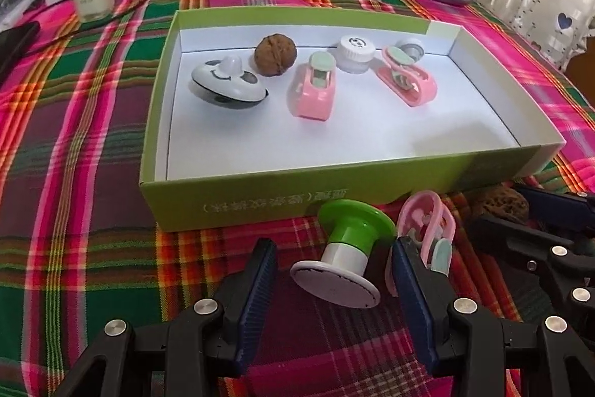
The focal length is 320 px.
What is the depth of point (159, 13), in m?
0.24
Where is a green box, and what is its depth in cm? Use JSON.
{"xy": [283, 191], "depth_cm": 11.9}
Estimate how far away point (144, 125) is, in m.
0.15
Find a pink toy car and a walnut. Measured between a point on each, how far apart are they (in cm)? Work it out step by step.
Pink toy car: at (316, 93), depth: about 16.8 cm
Walnut: at (276, 55), depth: about 18.7 cm
Gap in the image plane: about 4.0 cm
Depth gap = 18.7 - 16.8 = 1.9 cm
Straight-line distance = sqrt(gap in the image plane^2 + depth gap^2) = sqrt(4.0^2 + 1.9^2) = 4.4 cm
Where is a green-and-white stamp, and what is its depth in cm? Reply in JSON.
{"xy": [342, 252], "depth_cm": 10.8}
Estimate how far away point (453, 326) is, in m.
0.07
